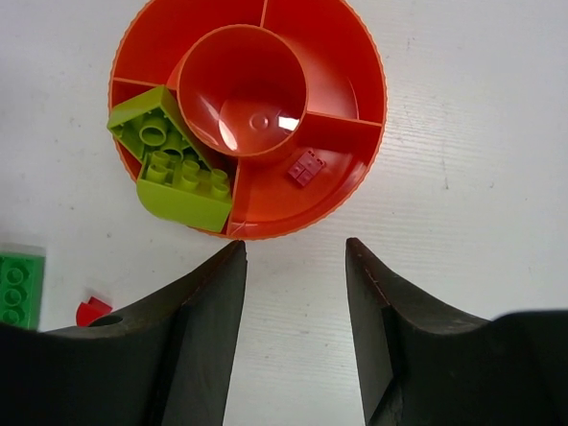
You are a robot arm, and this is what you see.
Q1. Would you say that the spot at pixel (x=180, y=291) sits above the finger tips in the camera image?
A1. no

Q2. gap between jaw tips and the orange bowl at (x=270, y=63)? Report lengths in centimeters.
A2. about 12.3 cm

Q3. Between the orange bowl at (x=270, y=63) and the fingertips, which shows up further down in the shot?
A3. the fingertips

